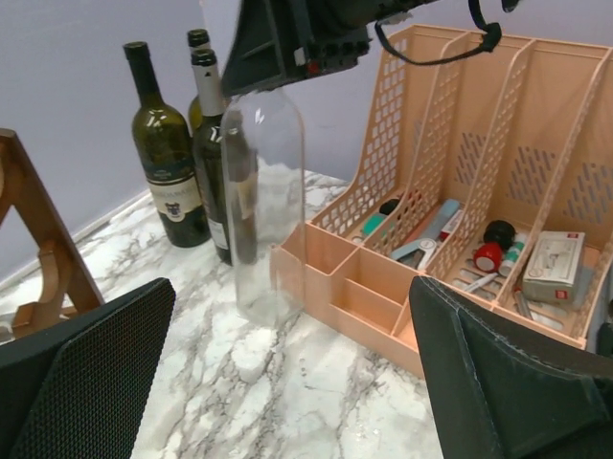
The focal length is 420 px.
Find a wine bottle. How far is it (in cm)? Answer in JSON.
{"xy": [203, 57], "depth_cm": 44.6}
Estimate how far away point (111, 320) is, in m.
0.102
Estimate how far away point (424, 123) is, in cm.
52.9
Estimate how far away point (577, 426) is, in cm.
6.1
